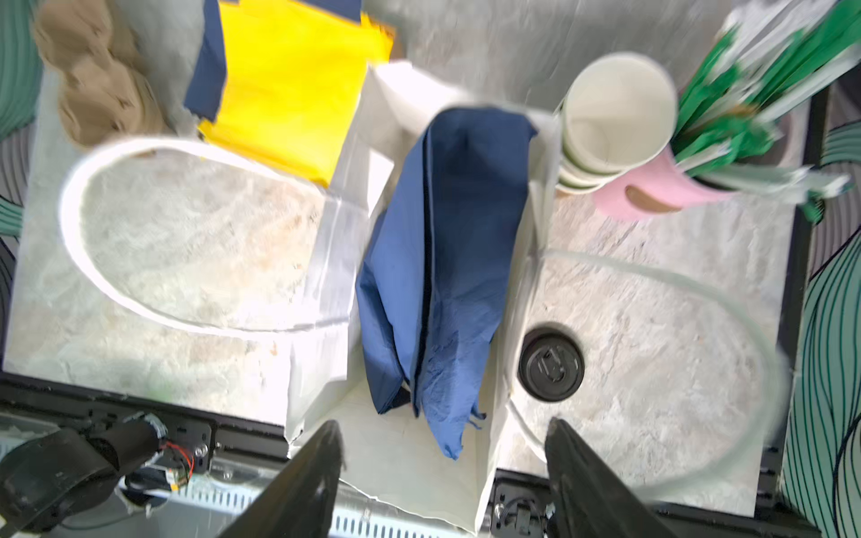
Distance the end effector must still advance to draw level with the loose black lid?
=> approx. 231 millimeters
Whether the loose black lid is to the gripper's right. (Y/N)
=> Y
